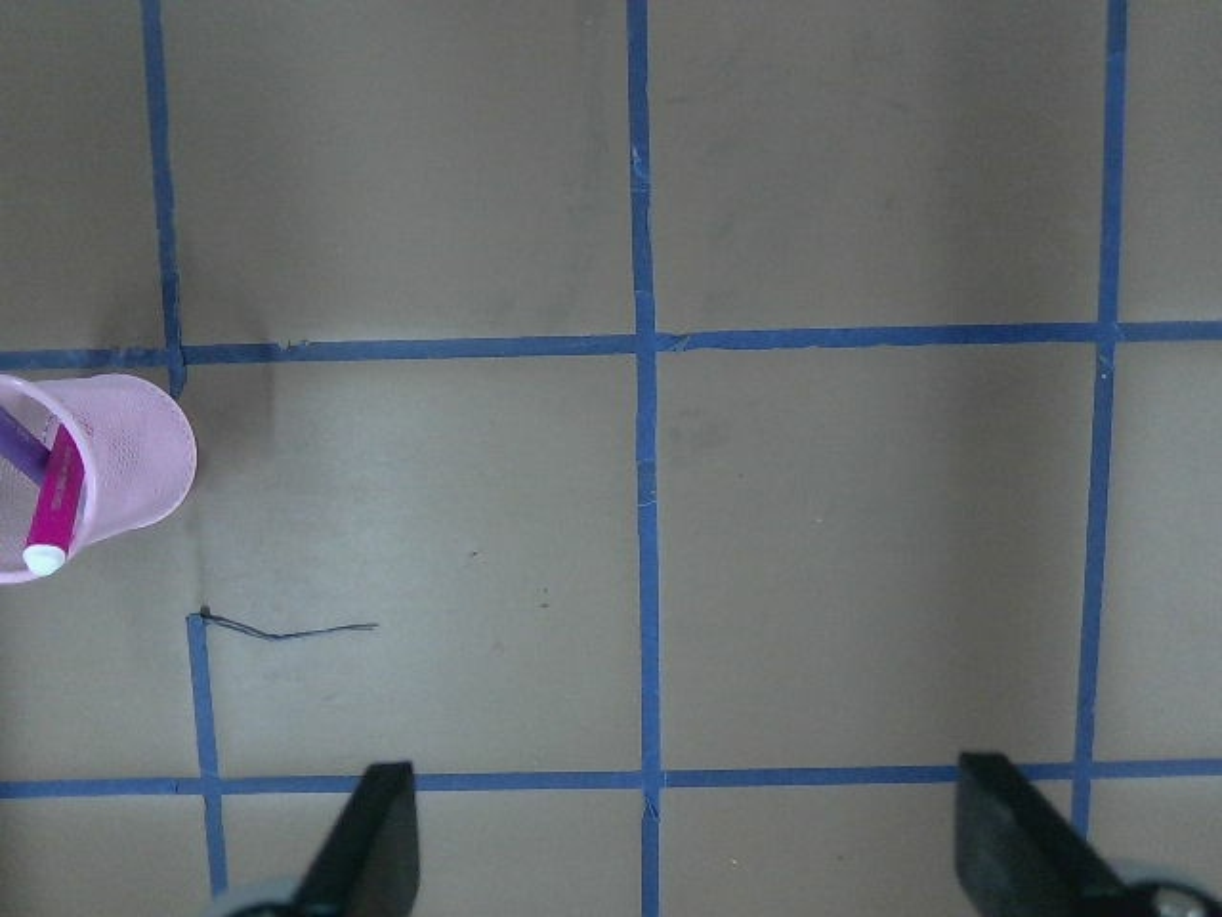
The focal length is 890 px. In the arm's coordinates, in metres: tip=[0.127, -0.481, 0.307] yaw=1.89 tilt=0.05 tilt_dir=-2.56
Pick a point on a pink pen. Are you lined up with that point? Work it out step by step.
Pink pen: at (52, 520)
Where the gripper would land: (646, 527)
Error right in the image ≈ -0.254 m
Error up in the image ≈ 0.022 m
Image right, in the arm's axes = (cos(yaw), sin(yaw)) = (cos(1.89), sin(1.89)) = (-0.314, 0.949)
Image up, in the arm's axes = (-sin(yaw), cos(yaw)) = (-0.949, -0.314)
Move = error right × image right + error up × image up = -0.254 × (-0.314, 0.949) + 0.022 × (-0.949, -0.314) = (0.059, -0.248) m
Target = tip + move = (0.127, -0.481) + (0.059, -0.248) = (0.186, -0.729) m
Distance to move = √(0.059² + (-0.248)²) = 0.255 m
Lined up (within 0.02 m)? 0.255 ≥ 0.02, so no
